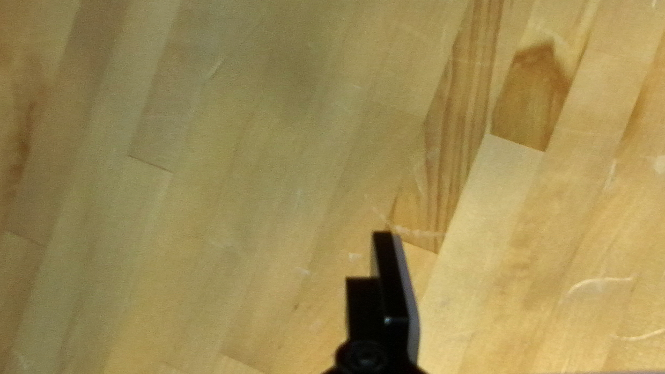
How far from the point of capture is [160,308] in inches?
11.31

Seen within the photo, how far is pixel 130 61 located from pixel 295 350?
0.568 feet

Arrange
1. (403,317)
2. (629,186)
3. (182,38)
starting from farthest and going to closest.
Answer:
(182,38), (629,186), (403,317)

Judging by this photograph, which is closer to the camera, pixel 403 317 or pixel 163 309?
pixel 403 317

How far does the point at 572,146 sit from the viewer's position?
256 mm

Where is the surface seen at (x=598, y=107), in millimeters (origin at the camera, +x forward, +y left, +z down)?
(255, -118, -35)

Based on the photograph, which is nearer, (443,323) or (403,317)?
(403,317)

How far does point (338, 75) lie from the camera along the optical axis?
27.8 centimetres

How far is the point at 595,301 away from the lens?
250mm

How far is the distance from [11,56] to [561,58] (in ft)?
0.939

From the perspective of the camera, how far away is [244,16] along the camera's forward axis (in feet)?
0.947

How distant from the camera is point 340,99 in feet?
0.908

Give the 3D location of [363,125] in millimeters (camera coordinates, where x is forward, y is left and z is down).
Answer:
(274, -15, -29)

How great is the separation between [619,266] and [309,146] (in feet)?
0.495

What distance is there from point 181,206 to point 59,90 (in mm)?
96

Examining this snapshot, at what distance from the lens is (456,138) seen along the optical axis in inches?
10.45

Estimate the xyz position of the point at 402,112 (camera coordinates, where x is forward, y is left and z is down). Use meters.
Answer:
(0.271, -0.033, -0.035)

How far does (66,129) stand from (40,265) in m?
0.075

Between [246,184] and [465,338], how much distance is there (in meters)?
0.129

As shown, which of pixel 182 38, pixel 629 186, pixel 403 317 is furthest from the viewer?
pixel 182 38

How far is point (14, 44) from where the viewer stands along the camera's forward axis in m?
0.313

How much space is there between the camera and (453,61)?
268 mm

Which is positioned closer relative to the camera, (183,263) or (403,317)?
(403,317)
